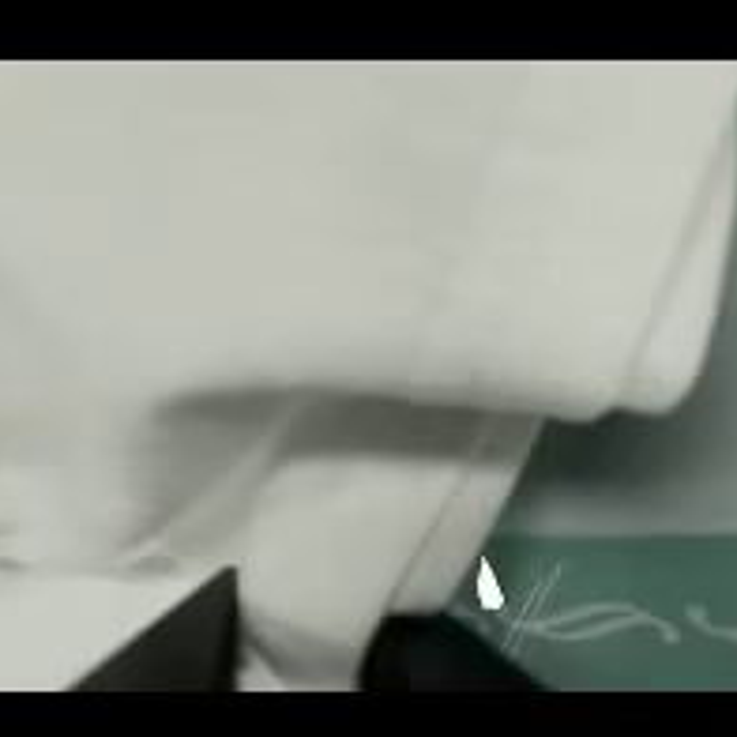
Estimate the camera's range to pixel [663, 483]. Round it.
14 centimeters
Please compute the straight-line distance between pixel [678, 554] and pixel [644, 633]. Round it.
2 centimeters
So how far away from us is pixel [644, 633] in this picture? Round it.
16 centimeters
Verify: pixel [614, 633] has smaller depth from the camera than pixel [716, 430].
no
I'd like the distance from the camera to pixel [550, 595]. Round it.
16 centimeters
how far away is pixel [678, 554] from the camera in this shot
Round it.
14 centimeters
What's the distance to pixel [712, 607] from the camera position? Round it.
15 centimeters
